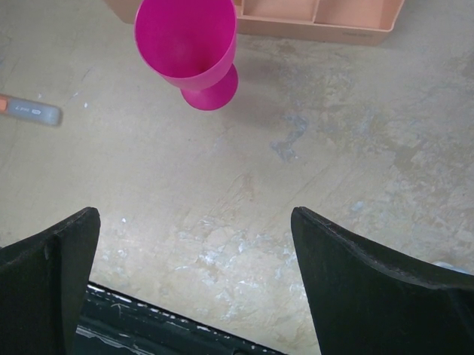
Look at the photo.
If the gripper moves 60 cm in the direction it points, is it still short of the marker located at <24, 109>, or not? Answer yes or no.
=> no
How much left-right adjustment before the fingers are lined up with the marker located at <24, 109>?
=> 23.7 cm to the left
